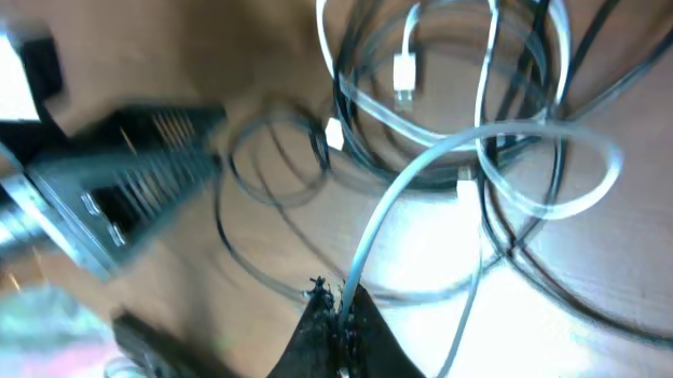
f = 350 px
(1) Is the spot at pixel x=662, y=193 further back in the scene than the spot at pixel x=444, y=172?
Options: No | Yes
Solution: No
(2) Estimate depth: the spot at pixel x=658, y=158.
Options: 10.1 centimeters | 17.5 centimeters
Solution: 17.5 centimeters
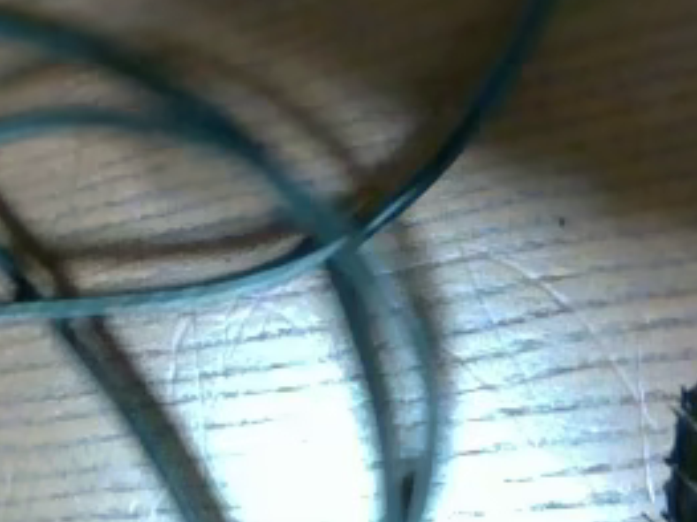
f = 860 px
(3) Estimate depth: the spot at pixel x=274, y=417.
Options: 8.7 centimeters | 4.7 centimeters | 15.9 centimeters | 2.6 centimeters
Solution: 15.9 centimeters
